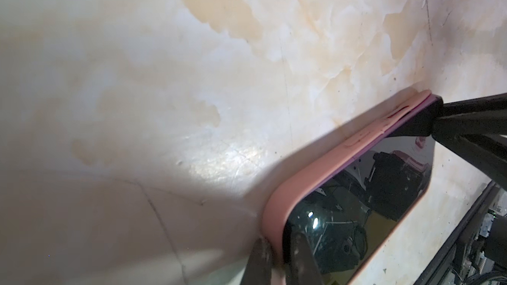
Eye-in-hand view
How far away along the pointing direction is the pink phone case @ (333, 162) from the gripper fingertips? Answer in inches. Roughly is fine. 1 inch or so.
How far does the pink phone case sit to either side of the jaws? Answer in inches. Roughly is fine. About 1 inch right, I think.
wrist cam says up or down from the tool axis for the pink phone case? Shift up, then it points at the pink phone case.
